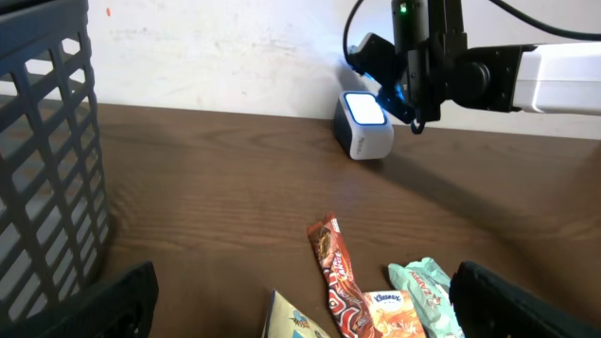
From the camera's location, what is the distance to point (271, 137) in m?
0.582

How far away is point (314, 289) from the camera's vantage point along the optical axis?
34.9cm

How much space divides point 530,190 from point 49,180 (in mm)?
725

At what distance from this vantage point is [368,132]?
0.541 meters

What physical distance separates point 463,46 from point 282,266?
318 millimetres

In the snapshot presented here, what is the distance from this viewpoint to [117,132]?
1.699 feet

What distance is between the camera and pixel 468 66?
0.956 feet

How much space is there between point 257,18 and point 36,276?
48.4 centimetres

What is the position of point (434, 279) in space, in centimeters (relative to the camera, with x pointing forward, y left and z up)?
(34.6, -15.3, -12.6)

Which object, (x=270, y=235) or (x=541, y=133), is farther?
(x=541, y=133)

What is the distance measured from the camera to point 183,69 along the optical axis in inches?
22.50

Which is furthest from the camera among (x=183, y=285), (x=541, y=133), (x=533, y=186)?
(x=541, y=133)

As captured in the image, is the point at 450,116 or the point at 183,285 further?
the point at 450,116

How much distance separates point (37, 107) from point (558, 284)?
1.938 feet

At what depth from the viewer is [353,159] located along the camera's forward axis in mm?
570

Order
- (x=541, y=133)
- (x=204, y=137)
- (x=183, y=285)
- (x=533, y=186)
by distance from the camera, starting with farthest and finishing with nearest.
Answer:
(x=541, y=133) → (x=533, y=186) → (x=204, y=137) → (x=183, y=285)

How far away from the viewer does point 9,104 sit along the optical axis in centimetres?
15.4

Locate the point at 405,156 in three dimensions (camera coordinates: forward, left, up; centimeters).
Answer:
(60.9, -20.9, 2.5)

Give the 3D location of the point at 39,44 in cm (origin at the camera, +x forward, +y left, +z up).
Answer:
(17.0, 14.5, 6.9)

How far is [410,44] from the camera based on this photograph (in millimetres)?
337

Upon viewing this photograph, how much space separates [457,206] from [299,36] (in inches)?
16.12

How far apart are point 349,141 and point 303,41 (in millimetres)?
207
